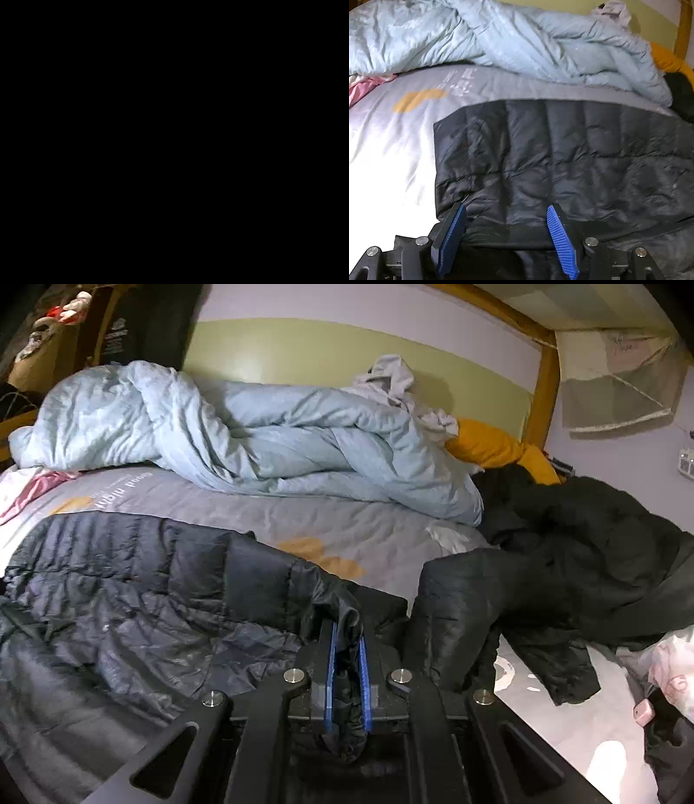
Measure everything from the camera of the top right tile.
> nearer the camera? the spot at pixel <389, 277> or the spot at pixel <607, 125>
the spot at pixel <389, 277>
> nearer the camera? the pale blue duvet at <454, 33> or the black quilted jacket at <579, 164>
the black quilted jacket
> nearer the camera? the spot at pixel <433, 143> or the spot at pixel <534, 51>
the spot at pixel <433, 143>
> nearer the camera? the spot at pixel <564, 130> or the spot at pixel <599, 179>
the spot at pixel <599, 179>
> How far is the pale blue duvet at <454, 33> away from the black quilted jacket at <579, 164>?
54.0 centimetres
> Could you tell me how far apart the spot at pixel <534, 51> and the spot at pixel <599, 179> really are?
41.8 centimetres
> Is the camera more than 50 centimetres away from the spot at pixel <437, 100>?
no
> how far apart the spot at pixel <433, 143> and the spot at pixel <564, 130>
18.7 centimetres
